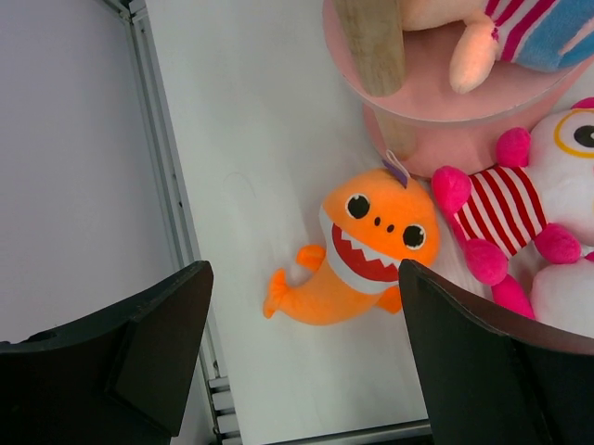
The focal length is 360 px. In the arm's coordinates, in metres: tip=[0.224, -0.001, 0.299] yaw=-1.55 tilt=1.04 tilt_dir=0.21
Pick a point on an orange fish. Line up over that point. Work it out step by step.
Orange fish: pixel (371, 246)
Spot straight below the gripper: (373, 272)
Offset right in the image: about 0.000 m
Offset up in the image: about 0.024 m
Image right, in the arm's axes = (cos(yaw), sin(yaw)) = (cos(-1.55), sin(-1.55)) = (0.021, -1.000)
Image up, in the arm's axes = (-sin(yaw), cos(yaw)) = (1.000, 0.021)
Move = offset right * image right + offset up * image up = 0.000 * (0.021, -1.000) + 0.024 * (1.000, 0.021) = (0.024, 0.001) m
Target = tip + move = (0.224, -0.001) + (0.024, 0.001) = (0.248, 0.000) m
Distance to move = sqrt(0.024^2 + 0.001^2) = 0.024 m
Lined up before moving (within 0.02 m)? 0.024 >= 0.02, so no
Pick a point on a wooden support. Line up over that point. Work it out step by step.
Wooden support: pixel (371, 42)
Spot straight below the gripper: (373, 272)
Offset right in the image: about 0.027 m
Offset up in the image: about 0.112 m
Image right, in the arm's axes = (cos(yaw), sin(yaw)) = (cos(-1.55), sin(-1.55)) = (0.021, -1.000)
Image up, in the arm's axes = (-sin(yaw), cos(yaw)) = (1.000, 0.021)
Move = offset right * image right + offset up * image up = 0.027 * (0.021, -1.000) + 0.112 * (1.000, 0.021) = (0.113, -0.025) m
Target = tip + move = (0.224, -0.001) + (0.113, -0.025) = (0.337, -0.026) m
Distance to move = sqrt(0.113^2 + (-0.025)^2) = 0.116 m
Lined up before moving (within 0.02 m)? 0.116 >= 0.02, so no
